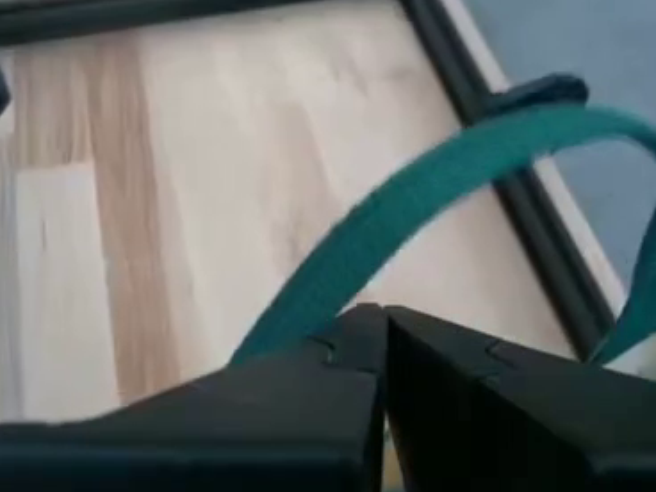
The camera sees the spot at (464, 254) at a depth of 0.324 m.
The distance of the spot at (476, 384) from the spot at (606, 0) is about 2.108 m.
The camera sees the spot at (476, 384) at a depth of 0.063 m.
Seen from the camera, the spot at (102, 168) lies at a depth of 0.337 m.
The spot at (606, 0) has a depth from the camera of 1.811 m.
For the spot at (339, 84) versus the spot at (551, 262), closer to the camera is the spot at (551, 262).
